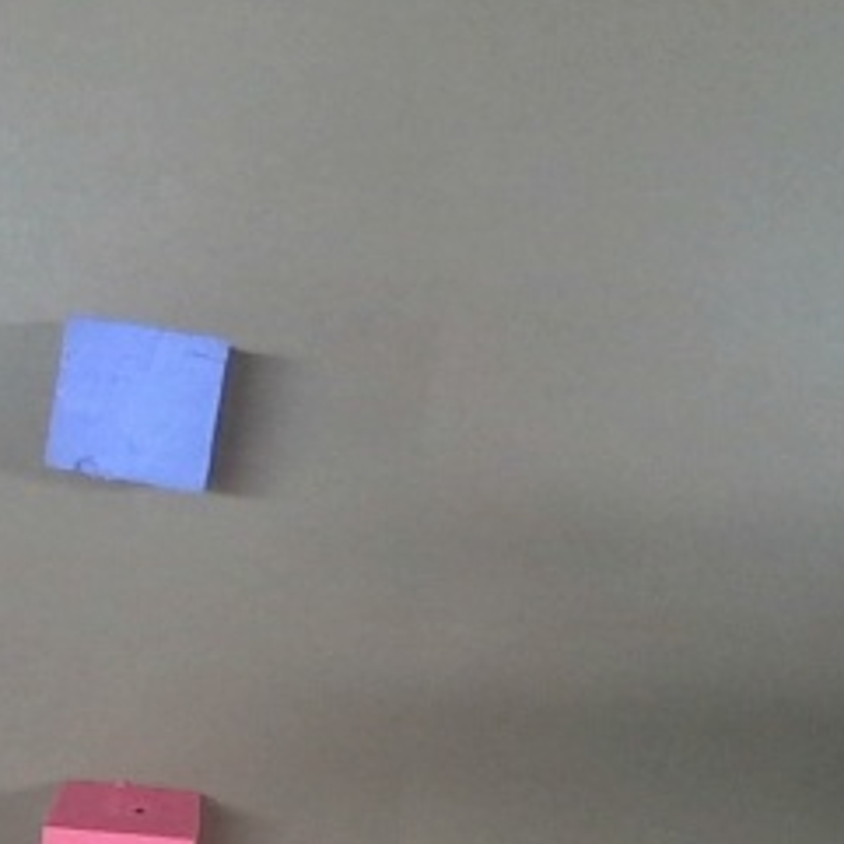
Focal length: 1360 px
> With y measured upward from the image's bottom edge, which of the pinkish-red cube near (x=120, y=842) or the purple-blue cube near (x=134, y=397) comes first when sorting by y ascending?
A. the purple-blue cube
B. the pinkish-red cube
B
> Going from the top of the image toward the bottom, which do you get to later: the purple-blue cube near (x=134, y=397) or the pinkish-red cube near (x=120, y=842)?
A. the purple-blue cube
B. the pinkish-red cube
B
